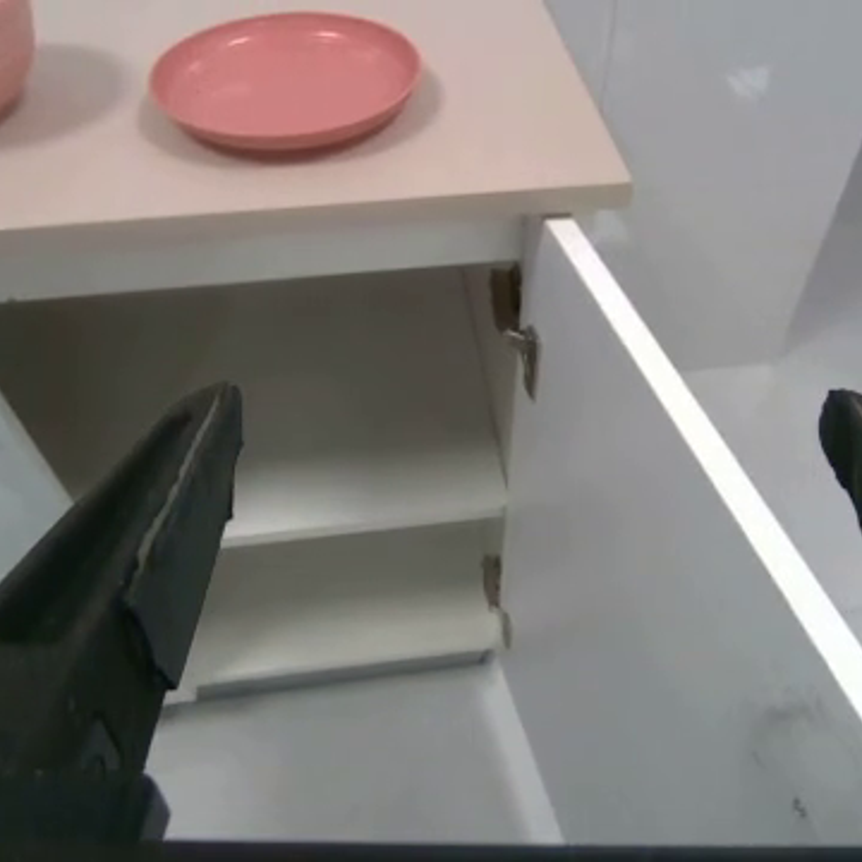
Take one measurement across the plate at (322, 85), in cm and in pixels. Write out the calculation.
True size: about 16.9 cm
Edges: (149, 85), (417, 85)
Apparent size = 417 - 149 = 268 px
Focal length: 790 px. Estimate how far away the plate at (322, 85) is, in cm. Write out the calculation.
Depth = focal length * true size / apparent size = 790 * 16.9 / 268 = 49.8 cm
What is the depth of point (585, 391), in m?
0.489
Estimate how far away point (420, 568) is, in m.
1.025
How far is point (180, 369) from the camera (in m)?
0.863
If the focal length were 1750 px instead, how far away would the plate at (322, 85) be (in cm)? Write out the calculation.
Depth = focal length * true size / apparent size = 1750 * 16.9 / 268 = 110.4 cm
